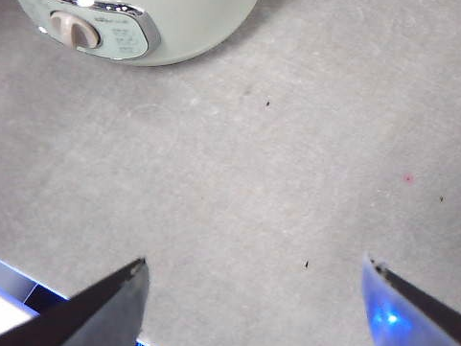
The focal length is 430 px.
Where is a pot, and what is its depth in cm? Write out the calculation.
Location: (187, 16)
Endpoints: (25, 12), (250, 12)
Apparent span = 250 - 25 = 225 px
Physical span ≈ 19.9 cm
Depth = focal length · physical span / apparent span = 430 · 19.9 / 225 = 38.0 cm
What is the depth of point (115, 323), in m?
0.102
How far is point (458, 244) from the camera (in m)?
0.417
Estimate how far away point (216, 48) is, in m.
0.453
